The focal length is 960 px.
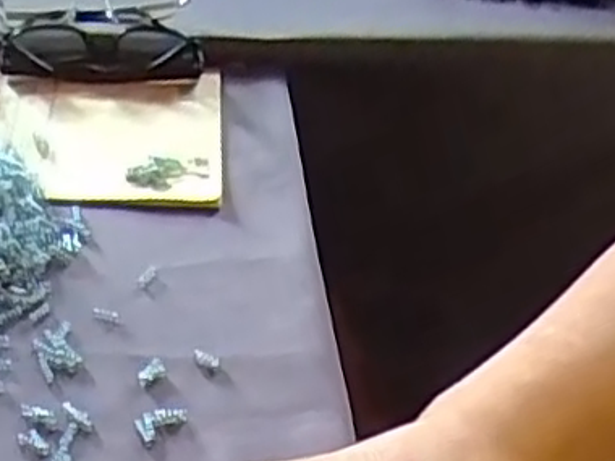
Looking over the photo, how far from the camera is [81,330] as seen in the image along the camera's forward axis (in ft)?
1.54

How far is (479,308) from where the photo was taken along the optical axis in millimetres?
829

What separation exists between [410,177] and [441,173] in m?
0.03

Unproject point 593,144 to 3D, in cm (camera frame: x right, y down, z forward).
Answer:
(21.2, -6.2, 78.5)

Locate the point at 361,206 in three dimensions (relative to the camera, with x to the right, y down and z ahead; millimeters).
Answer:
(38, -17, 742)

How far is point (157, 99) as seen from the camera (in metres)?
0.64

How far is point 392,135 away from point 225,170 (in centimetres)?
17.0

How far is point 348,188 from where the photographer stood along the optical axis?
727 mm

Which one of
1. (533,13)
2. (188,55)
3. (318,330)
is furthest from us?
(533,13)

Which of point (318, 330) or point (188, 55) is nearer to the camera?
point (318, 330)

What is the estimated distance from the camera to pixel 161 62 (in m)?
0.65

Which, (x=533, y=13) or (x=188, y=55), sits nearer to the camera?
(x=188, y=55)

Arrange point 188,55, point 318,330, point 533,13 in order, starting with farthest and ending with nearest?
point 533,13, point 188,55, point 318,330

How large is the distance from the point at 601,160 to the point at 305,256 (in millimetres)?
351

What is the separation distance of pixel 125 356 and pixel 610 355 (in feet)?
0.72

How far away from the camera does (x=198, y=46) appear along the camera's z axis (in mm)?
654

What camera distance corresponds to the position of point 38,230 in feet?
1.69

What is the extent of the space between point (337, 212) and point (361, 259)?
0.05m

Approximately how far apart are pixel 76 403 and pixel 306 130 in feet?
1.05

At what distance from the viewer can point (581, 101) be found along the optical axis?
761 millimetres

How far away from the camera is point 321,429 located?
447 millimetres

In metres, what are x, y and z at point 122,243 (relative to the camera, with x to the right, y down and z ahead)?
(-0.103, 0.007, 0.525)
